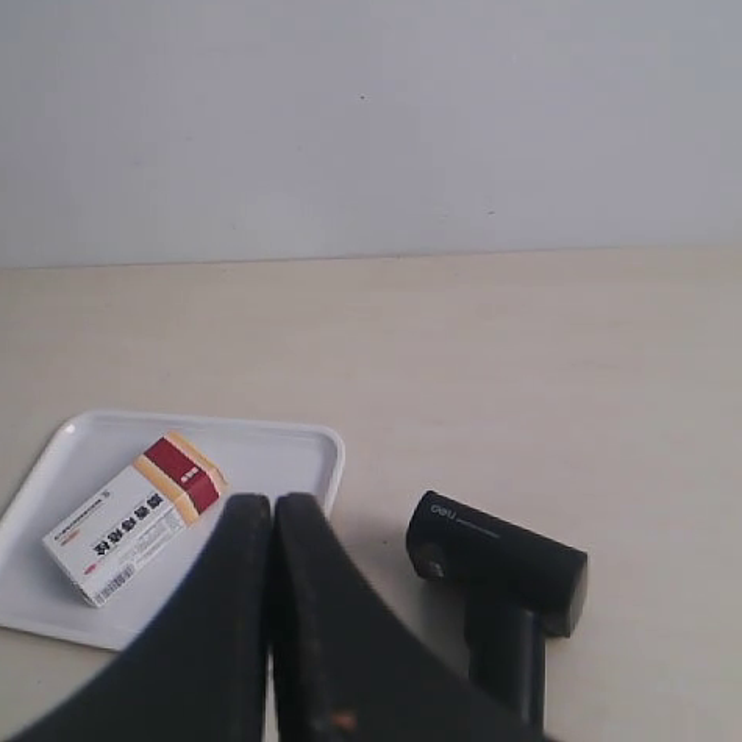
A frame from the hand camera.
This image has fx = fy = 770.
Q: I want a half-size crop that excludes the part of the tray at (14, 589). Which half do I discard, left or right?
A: Left.
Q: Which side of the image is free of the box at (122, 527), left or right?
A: Right.
